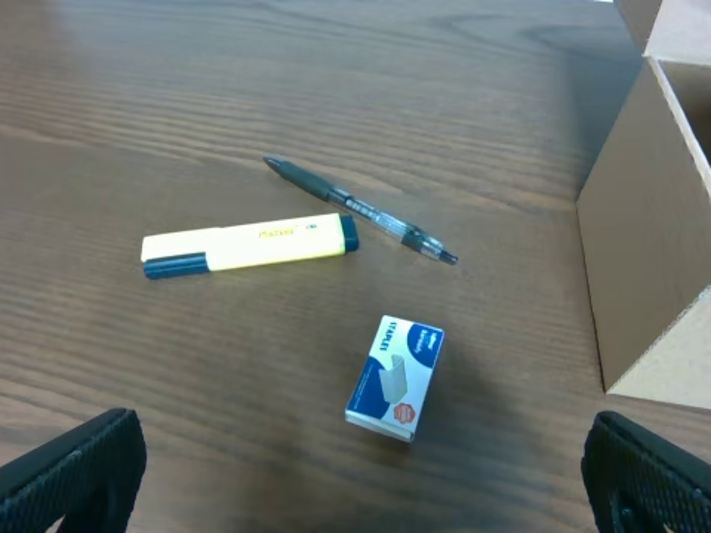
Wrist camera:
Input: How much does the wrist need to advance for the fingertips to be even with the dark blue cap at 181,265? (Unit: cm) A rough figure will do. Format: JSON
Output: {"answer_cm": 16}
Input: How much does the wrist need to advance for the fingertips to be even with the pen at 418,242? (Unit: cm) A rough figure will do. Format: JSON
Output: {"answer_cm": 18}
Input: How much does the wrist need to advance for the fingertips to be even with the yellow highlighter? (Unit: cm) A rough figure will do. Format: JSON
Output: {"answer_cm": 17}
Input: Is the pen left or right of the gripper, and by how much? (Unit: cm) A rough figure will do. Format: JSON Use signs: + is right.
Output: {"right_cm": 3}
